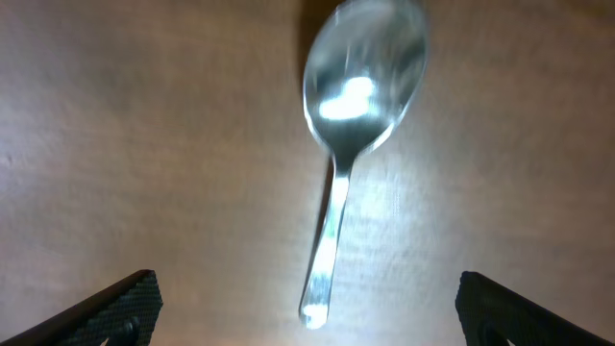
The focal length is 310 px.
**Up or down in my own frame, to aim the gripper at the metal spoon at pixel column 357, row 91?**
up

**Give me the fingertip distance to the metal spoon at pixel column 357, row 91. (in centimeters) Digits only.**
7.1

